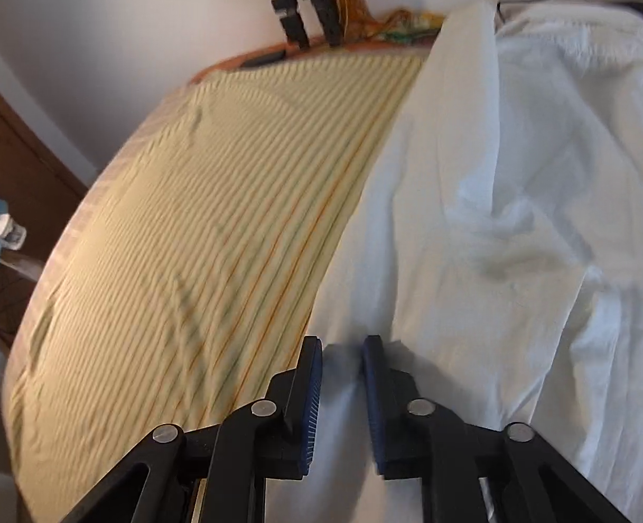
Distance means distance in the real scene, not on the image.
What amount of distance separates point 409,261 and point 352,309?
1.17 inches

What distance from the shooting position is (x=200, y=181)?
229 millimetres

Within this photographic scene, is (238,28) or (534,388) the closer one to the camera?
(534,388)

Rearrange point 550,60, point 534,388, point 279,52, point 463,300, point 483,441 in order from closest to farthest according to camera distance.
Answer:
point 483,441
point 534,388
point 463,300
point 550,60
point 279,52

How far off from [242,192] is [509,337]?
17.3 centimetres

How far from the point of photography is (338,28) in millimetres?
264

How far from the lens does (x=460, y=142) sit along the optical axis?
13.0 centimetres

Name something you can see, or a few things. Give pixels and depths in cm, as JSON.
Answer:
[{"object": "garment", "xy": [534, 227], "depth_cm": 11.2}]

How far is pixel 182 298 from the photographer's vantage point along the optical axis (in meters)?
0.174

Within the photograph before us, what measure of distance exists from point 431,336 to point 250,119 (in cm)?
22.7

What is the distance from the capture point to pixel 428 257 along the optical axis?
122 millimetres

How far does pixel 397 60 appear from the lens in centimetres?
22.6

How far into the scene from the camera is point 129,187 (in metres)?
0.282

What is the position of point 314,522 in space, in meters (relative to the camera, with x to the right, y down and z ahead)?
(-0.005, 0.103, 0.097)

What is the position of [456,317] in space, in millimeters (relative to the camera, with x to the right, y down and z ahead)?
(49, 20, 108)

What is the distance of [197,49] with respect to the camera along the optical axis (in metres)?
0.411

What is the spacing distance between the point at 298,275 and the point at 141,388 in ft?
0.374

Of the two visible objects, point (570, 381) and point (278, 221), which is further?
point (278, 221)
